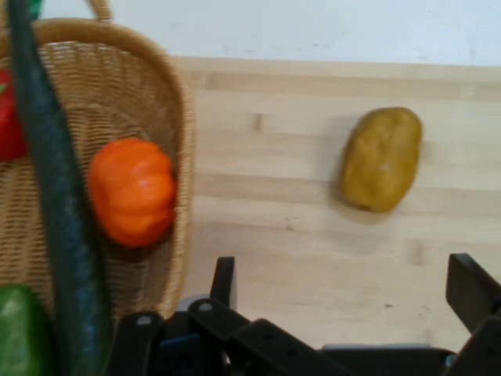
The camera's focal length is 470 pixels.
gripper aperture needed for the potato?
58 mm
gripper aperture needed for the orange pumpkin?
68 mm
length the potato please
87 mm
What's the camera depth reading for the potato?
365 mm
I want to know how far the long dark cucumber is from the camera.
360 mm
